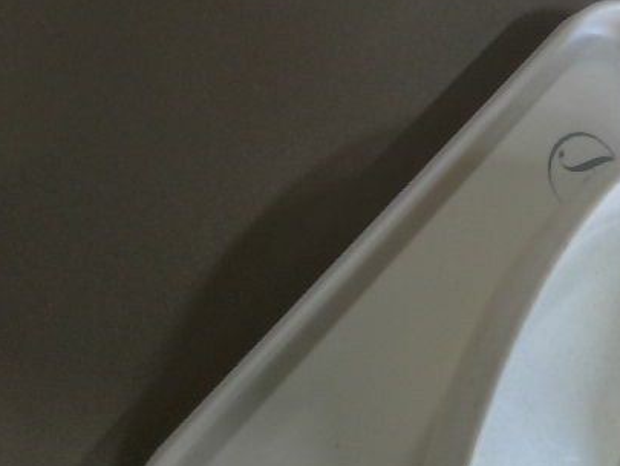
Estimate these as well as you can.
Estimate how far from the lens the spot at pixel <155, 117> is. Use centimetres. about 16.8 cm
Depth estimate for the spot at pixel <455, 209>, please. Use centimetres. about 20.8 cm
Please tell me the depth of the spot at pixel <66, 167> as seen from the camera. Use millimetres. about 159 mm
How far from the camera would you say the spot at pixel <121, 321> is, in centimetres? about 16.5 cm
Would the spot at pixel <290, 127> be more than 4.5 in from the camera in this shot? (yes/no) yes
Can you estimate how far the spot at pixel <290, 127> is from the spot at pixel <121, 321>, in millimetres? about 63 mm
